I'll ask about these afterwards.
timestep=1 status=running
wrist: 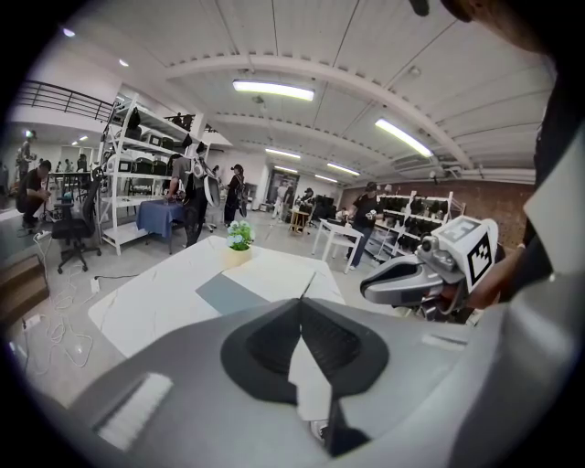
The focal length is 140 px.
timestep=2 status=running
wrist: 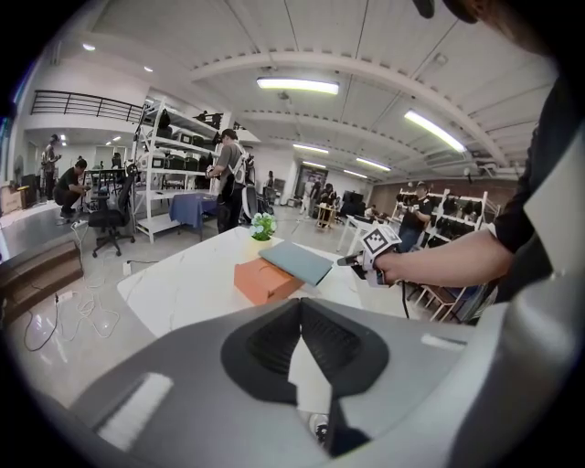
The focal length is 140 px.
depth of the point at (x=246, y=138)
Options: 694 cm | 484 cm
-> 484 cm
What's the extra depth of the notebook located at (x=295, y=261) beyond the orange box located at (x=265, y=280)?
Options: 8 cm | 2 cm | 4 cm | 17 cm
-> 8 cm
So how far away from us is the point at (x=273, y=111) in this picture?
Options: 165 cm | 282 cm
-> 282 cm
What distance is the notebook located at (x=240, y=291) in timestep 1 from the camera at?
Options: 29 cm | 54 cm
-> 29 cm
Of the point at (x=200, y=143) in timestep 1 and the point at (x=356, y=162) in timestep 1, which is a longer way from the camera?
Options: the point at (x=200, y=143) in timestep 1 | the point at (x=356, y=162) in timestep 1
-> the point at (x=356, y=162) in timestep 1
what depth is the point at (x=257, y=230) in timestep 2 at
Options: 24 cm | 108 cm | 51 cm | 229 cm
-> 51 cm
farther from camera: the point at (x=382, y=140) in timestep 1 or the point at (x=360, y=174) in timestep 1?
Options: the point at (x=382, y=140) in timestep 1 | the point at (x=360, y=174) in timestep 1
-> the point at (x=360, y=174) in timestep 1
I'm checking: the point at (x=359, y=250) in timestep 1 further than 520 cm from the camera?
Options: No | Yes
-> No
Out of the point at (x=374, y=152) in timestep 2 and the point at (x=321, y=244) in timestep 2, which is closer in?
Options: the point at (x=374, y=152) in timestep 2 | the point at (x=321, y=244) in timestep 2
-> the point at (x=321, y=244) in timestep 2
